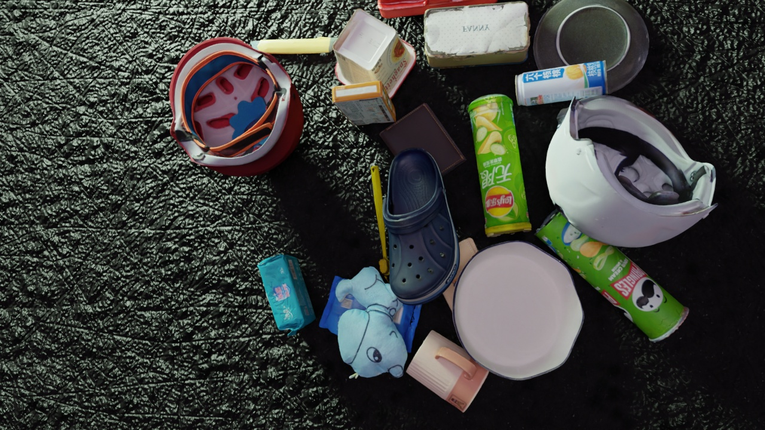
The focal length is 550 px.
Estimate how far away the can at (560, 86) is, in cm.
86.1
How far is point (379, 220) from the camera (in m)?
0.889
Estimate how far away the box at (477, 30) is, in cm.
89.6
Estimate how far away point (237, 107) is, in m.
0.840
